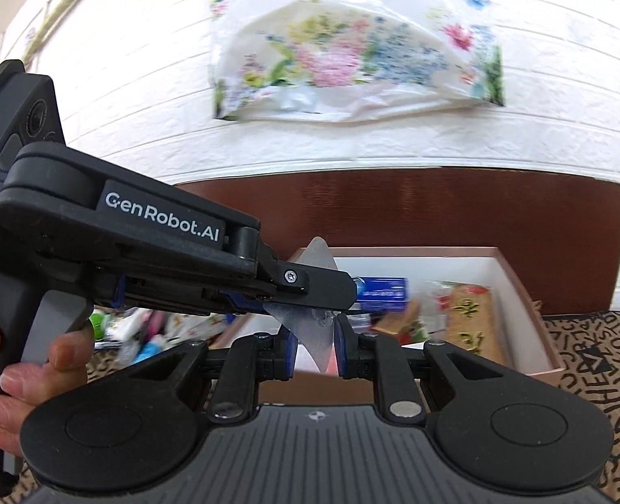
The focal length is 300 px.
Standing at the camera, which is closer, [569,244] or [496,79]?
[496,79]

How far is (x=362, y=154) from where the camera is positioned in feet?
1.458

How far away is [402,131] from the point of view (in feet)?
1.368

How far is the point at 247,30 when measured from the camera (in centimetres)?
35.2

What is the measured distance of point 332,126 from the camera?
0.442 metres

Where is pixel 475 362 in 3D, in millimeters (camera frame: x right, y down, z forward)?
(46, 31, 72)

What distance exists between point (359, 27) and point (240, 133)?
266 millimetres

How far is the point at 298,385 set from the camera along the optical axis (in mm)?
225

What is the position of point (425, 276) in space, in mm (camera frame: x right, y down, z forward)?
(168, 36, 421)

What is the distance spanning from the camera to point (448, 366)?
0.236ft

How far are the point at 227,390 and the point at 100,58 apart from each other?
844 mm

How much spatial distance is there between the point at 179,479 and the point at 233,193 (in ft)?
1.629

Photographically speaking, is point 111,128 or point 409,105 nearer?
point 409,105

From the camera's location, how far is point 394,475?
3.9 centimetres

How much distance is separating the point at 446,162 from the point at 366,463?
454 mm

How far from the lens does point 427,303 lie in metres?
0.382

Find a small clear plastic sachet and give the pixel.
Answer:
(315, 334)

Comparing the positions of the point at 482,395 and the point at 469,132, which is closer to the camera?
the point at 482,395
